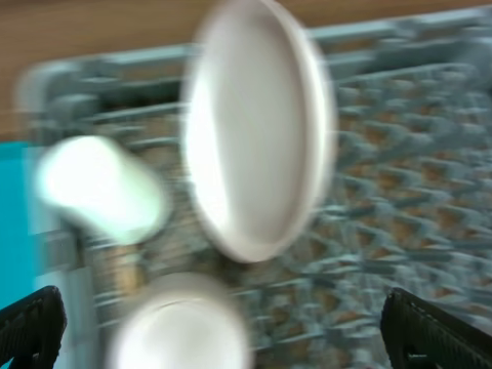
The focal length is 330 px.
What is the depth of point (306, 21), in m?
0.41
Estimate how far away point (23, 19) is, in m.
0.39
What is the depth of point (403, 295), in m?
0.09
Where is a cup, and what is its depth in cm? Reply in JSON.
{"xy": [101, 190], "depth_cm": 23.8}
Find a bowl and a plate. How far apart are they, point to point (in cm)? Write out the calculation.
Bowl: pixel (178, 328), depth ≈ 23.7 cm
Plate: pixel (254, 133), depth ≈ 23.7 cm
Offset in the image plane ≈ 14.9 cm
Depth offset = 23.7 - 23.7 = 0.0 cm
Total distance = √(offset in the image plane² + depth offset²) = √(14.9² + 0.0²) = 14.9 cm
